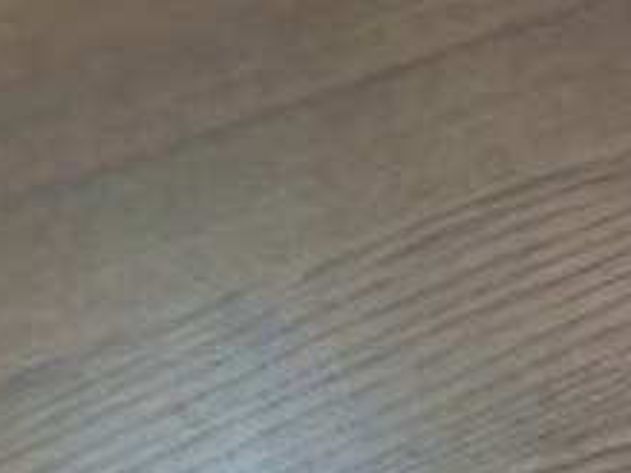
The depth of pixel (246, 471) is 0.41 m.
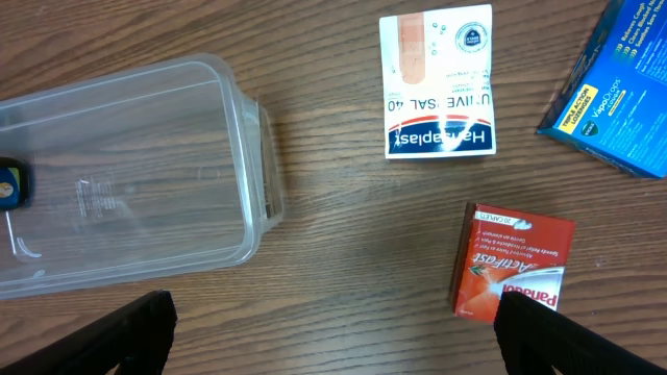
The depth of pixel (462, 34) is 0.24 m.
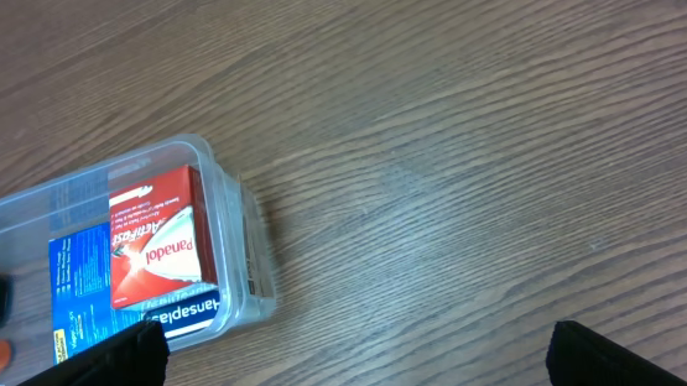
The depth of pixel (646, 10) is 0.32 m.
